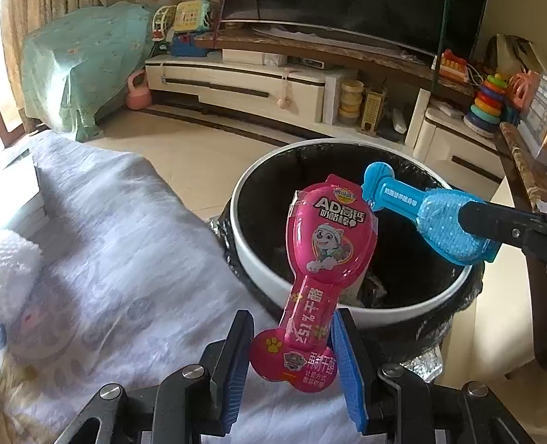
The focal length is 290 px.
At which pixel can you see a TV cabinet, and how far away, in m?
(265, 80), 1.095 m

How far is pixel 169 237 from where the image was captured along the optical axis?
21.2cm

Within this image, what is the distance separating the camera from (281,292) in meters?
0.173

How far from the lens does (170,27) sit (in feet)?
4.071

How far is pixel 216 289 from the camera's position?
0.599 feet

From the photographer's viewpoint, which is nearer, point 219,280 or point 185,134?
point 219,280

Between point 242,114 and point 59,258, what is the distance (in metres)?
1.213

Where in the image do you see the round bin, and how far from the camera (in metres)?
(260, 269), 0.182 metres

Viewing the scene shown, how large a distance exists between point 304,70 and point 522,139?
0.840m

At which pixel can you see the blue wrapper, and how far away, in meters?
[428, 217], 0.153 meters

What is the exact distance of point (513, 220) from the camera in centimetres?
12.0

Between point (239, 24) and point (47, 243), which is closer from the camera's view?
point (47, 243)

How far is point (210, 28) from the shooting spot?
3.910ft

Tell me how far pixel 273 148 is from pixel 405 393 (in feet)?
3.801

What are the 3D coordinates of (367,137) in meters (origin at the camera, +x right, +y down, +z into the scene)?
(0.363, -0.337, 1.070)

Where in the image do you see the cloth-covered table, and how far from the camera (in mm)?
(127, 274), 188 mm

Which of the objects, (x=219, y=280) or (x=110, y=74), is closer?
(x=219, y=280)

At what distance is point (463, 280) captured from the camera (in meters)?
0.160

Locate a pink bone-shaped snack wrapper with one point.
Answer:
(321, 265)

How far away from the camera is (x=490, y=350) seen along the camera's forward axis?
0.420 meters

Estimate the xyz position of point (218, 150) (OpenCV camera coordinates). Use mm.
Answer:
(-227, -294, 1161)

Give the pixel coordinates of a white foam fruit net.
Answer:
(3, 269)

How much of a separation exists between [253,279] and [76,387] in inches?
5.60
